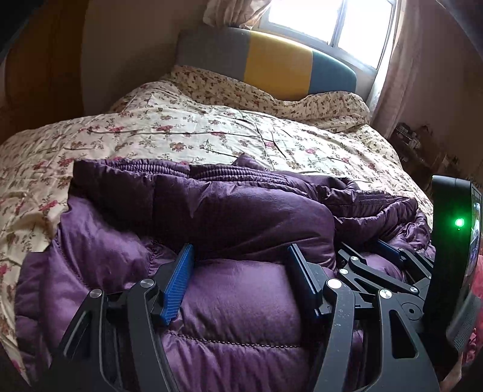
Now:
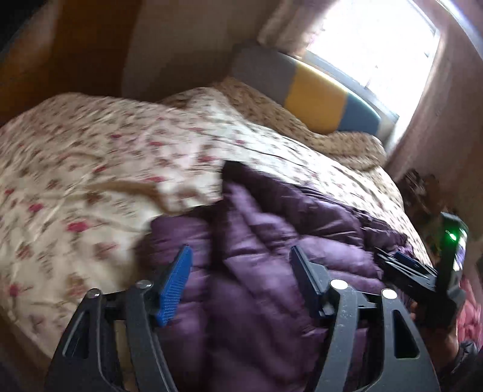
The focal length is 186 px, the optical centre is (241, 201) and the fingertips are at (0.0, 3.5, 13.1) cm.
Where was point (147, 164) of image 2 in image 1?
[51, 188]
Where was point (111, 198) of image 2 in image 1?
[20, 236]
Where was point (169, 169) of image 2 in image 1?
[66, 188]
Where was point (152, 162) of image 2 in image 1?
[55, 185]
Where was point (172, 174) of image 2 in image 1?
[65, 194]
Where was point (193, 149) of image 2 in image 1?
[103, 153]
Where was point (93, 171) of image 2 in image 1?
[15, 210]
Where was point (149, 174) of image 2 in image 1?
[49, 200]
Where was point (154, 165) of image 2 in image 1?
[57, 187]
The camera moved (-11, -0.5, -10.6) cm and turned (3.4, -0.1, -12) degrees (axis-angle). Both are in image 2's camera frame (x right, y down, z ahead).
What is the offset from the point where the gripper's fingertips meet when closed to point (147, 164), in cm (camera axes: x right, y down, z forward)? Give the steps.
Match in image 1: (51, 188)
Lens distortion: too large to triangulate
Depth by eye ≈ 26.7 cm
Right of the camera ≈ -15.1 cm
Down from the camera ≈ -5.9 cm
Offset = (right, down, depth) - fingertips = (-15.1, -5.9, 26.7) - (0.0, 3.5, 13.1) = (-15.1, -9.4, 13.6) cm
Would closing now pinch that exact spot? no
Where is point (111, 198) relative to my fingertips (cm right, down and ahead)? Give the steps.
Match in image 1: (20, 236)
Lens distortion: too large to triangulate
Depth by eye ≈ 20.3 cm
Right of the camera ≈ -17.2 cm
Down from the camera ≈ -0.3 cm
Offset = (right, down, depth) - fingertips = (-17.2, -0.3, 20.3) - (0.0, 3.5, 13.1) = (-17.2, -3.8, 7.2) cm
Would closing now pinch that exact spot? no
